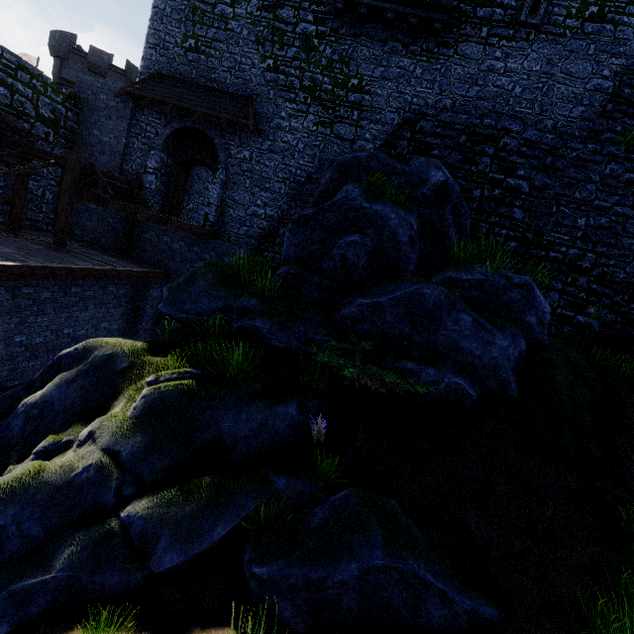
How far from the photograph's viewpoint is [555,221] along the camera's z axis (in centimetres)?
1079

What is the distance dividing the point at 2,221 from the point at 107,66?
2259 centimetres

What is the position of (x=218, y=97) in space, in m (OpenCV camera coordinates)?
(-3.97, -8.84, 12.77)

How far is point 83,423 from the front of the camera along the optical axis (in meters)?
6.30

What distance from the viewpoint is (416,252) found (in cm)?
893

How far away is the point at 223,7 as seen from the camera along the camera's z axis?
12.6 m

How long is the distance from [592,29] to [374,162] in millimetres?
8729

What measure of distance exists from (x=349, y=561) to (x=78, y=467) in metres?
4.54

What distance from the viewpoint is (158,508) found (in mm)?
5102

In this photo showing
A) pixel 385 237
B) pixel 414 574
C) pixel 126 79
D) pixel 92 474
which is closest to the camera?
pixel 414 574

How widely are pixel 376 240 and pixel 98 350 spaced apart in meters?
7.30

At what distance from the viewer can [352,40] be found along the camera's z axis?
11883mm

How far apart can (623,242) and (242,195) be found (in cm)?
1369

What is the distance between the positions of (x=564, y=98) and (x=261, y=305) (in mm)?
12548

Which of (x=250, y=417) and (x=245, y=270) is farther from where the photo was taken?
(x=245, y=270)

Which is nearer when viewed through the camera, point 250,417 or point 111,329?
point 250,417

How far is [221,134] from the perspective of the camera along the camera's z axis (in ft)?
43.3

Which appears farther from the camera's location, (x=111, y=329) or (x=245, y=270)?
(x=111, y=329)

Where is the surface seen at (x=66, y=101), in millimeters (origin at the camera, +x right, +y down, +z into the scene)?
(-10646, -9170, 13492)

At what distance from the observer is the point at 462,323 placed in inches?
285

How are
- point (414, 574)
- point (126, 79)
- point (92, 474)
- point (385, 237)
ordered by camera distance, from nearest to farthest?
point (414, 574)
point (92, 474)
point (385, 237)
point (126, 79)

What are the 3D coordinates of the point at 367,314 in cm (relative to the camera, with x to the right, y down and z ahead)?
(123, -6, 782)

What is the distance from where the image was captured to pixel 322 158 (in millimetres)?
12555
